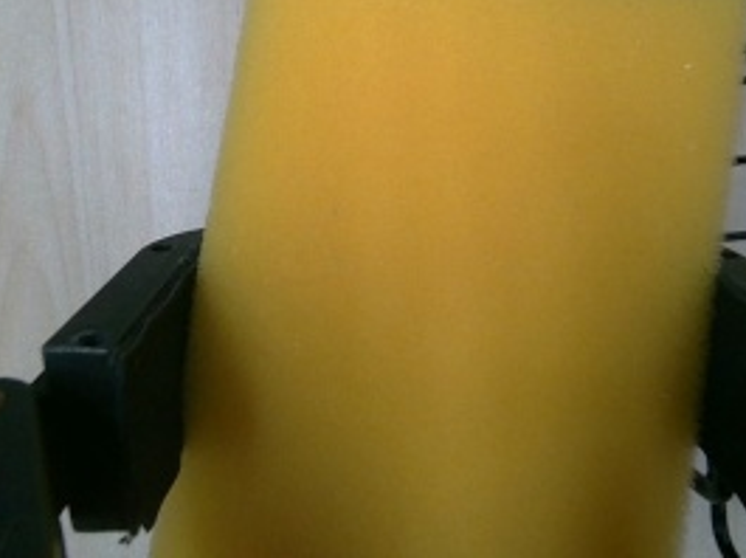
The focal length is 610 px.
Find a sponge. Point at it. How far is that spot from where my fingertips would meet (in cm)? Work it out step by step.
Where the fingertips would meet: pixel (419, 255), depth ~ 11.2 cm
Sponge: pixel (463, 232), depth ~ 7.5 cm
Ahead = object depth - fingertip depth = 7.5 - 11.2 = -3.7 cm
Right of the fingertips ~ 0.2 cm
Down from the fingertips ~ -0.5 cm
Straight-line distance = sqrt(ahead**2 + right**2 + down**2) = sqrt((-3.7)**2 + 0.2**2 + (-0.5)**2) = 3.7 cm
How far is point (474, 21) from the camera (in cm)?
7.3
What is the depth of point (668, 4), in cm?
7.5
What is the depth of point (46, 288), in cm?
17.5
